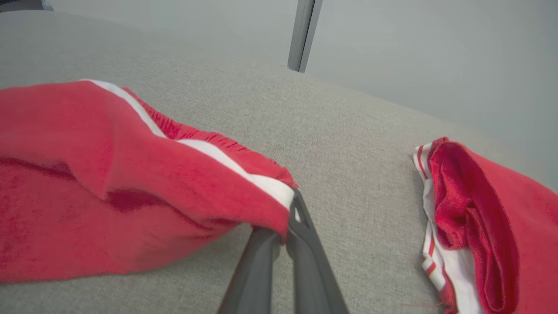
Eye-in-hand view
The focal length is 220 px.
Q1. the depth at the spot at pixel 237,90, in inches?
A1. Somewhere near 11in.

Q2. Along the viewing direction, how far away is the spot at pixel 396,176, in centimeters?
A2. About 22cm.

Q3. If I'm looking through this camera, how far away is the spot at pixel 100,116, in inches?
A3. Depth: 5in.

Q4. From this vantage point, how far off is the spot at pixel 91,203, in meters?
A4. 0.13m.

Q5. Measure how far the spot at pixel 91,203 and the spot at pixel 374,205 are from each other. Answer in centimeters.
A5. About 21cm.

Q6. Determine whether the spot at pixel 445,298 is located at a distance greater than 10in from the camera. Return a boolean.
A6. False

